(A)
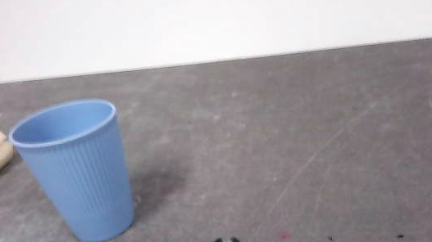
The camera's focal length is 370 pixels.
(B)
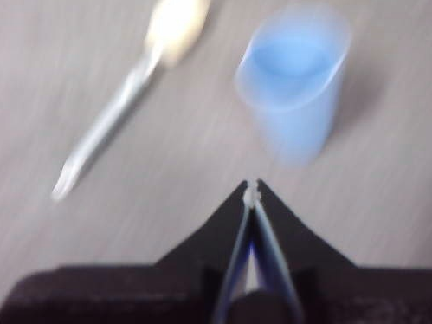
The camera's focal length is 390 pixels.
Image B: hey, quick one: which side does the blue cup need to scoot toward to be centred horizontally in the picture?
left

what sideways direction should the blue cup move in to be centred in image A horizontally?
right

